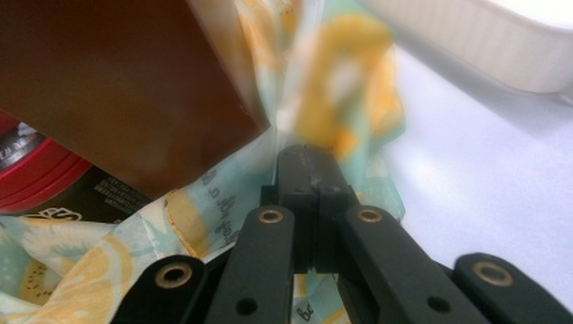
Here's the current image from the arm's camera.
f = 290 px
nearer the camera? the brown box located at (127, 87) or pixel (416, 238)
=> The brown box located at (127, 87)
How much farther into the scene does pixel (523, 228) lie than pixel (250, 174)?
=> 2.3cm
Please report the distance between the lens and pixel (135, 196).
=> 11.5cm
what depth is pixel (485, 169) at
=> 12.3cm
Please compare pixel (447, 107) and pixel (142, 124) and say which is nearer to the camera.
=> Pixel (142, 124)
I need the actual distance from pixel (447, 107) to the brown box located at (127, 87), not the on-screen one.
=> 13.8cm
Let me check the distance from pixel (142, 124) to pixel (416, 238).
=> 10.6cm
